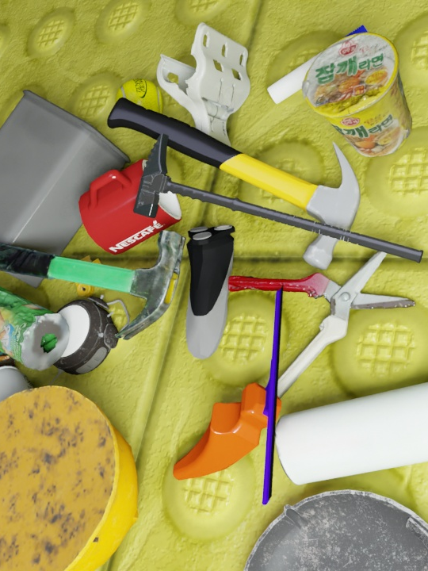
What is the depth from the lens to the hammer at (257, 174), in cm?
82.2
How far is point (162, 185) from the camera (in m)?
0.758
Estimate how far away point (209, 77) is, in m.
0.845
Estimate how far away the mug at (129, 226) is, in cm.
89.0
